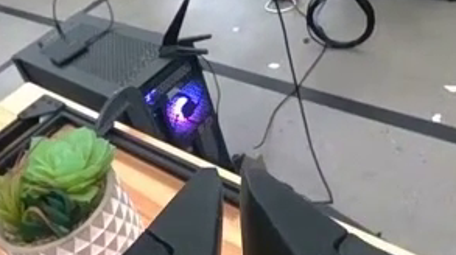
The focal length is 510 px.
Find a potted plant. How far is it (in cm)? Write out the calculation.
Position in the image: (61, 221)
Edge pixels: (2, 247), (113, 149)
Span in the image = sqrt((113 - 2)**2 + (247 - 149)**2) = 148 px
True span ~ 13.5 cm
Depth = focal length * true span / span in the image = 510 * 13.5 / 148 = 46.5 cm
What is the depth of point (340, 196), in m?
1.606
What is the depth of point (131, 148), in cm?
72.1
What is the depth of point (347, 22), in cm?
234.2
